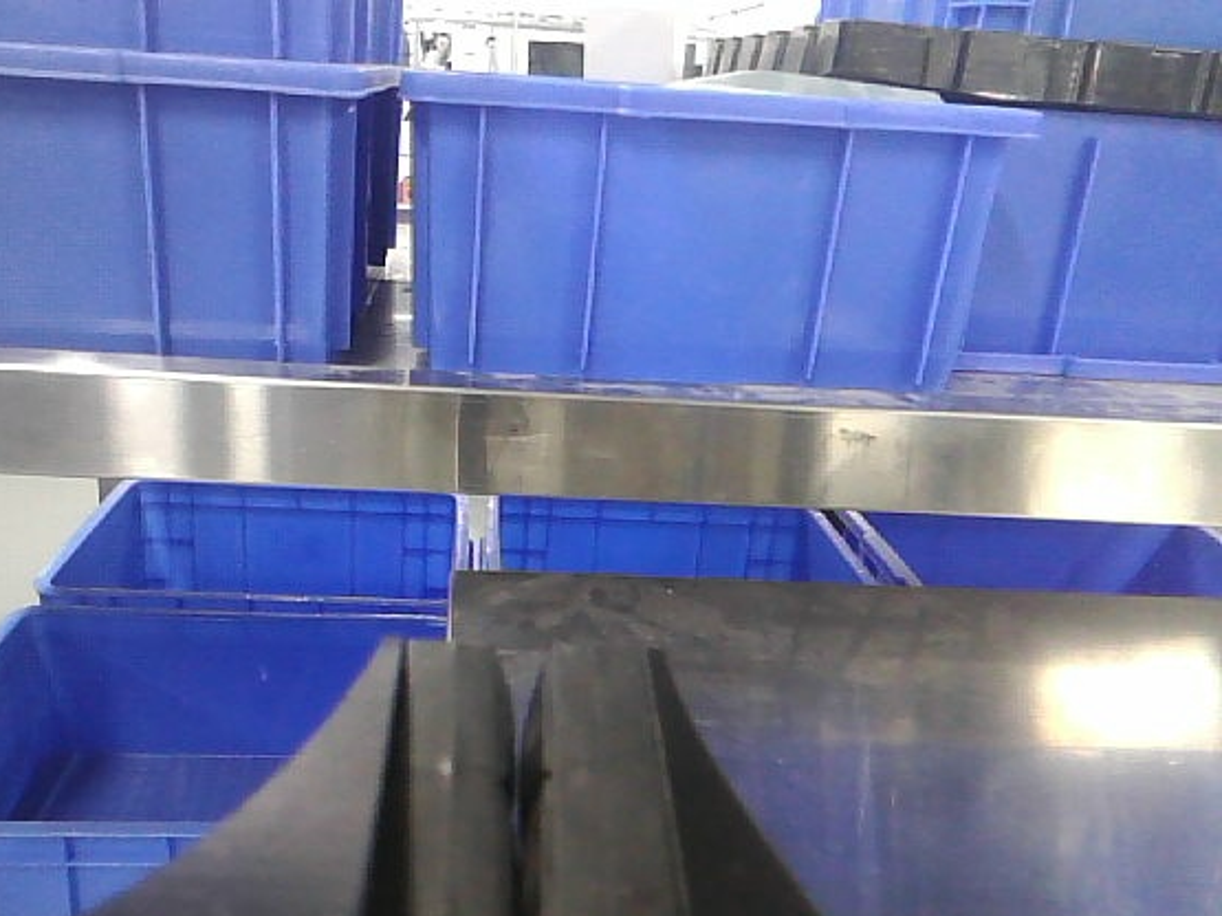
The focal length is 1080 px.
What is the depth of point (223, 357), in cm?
58.1
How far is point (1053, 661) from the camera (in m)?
0.602
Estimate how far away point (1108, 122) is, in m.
0.706
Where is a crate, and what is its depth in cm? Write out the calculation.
Position in the image: (661, 232)
Edges: (417, 219), (978, 253)
Size in pixels = sqrt((978 - 417)**2 + (253 - 219)**2) = 562 px
Actual size ~ 32.7 cm
Distance from the camera = focal length * actual size / size in pixels = 1080 * 32.7 / 562 = 62.8 cm
